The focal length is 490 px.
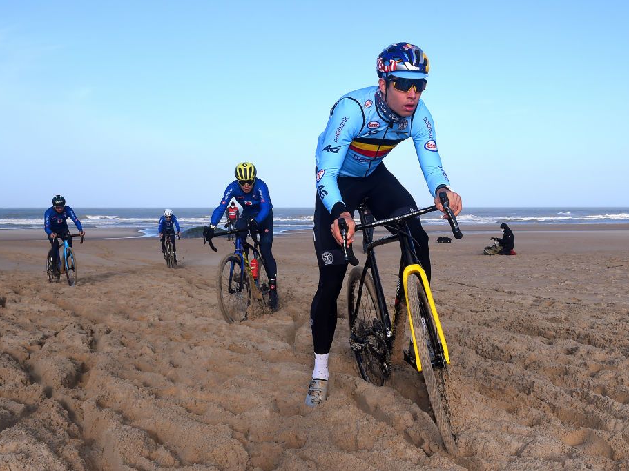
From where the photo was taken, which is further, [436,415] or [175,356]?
[175,356]

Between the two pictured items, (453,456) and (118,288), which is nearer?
(453,456)

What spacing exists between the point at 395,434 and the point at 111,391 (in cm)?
223

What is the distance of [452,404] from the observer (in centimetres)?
299

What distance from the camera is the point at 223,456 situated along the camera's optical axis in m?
2.82

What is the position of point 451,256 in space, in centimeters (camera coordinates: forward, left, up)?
(1549, -439, -66)

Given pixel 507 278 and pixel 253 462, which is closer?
pixel 253 462

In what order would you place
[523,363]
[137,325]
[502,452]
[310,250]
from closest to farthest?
[502,452] → [523,363] → [137,325] → [310,250]

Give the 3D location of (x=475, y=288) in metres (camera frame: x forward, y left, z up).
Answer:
(8.70, -2.89, -0.95)

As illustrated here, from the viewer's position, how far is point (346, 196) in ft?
12.3

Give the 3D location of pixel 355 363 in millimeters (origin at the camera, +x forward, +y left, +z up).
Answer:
(4292, -359, -1129)

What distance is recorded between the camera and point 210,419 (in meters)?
3.30

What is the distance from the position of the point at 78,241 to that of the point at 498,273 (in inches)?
855

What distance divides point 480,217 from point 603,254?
51152 mm

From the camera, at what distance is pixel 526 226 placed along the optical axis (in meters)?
37.5

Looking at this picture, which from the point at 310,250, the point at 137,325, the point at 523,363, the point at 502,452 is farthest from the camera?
the point at 310,250

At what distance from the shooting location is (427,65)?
122 inches

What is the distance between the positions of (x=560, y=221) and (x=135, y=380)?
51191 mm

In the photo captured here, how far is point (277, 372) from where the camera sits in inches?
164

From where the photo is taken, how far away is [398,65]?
3058 mm

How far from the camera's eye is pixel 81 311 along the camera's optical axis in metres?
6.89

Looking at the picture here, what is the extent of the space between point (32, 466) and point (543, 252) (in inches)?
656

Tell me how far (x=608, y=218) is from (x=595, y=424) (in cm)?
5783
